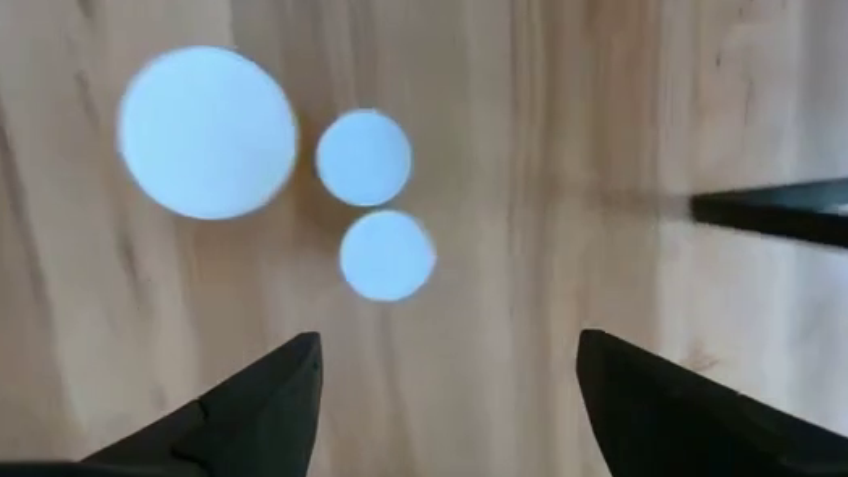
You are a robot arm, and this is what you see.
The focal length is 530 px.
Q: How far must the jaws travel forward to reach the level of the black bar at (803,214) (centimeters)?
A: 4.7
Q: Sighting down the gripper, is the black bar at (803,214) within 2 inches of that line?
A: No.
